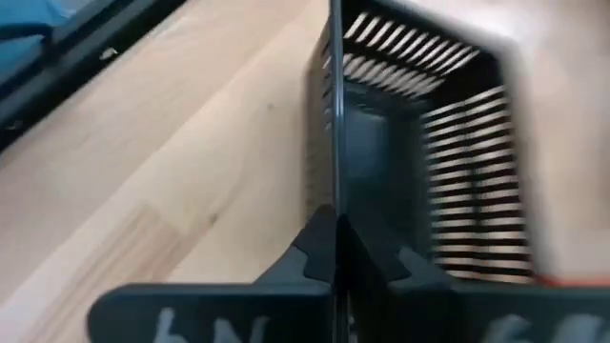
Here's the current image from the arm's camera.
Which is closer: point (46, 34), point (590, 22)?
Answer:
Point (46, 34) is nearer.
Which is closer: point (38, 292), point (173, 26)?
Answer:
Point (38, 292) is nearer.
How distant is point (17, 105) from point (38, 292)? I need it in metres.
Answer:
About 0.084m, straight-line.
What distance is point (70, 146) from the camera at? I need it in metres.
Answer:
About 0.143m.
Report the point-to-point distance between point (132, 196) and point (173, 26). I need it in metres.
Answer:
About 0.093m.
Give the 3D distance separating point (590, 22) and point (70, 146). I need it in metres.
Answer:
That's roughly 0.366m.
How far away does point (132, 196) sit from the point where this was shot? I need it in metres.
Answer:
0.146m, roughly.
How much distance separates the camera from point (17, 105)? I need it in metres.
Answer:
Depth: 0.138m.
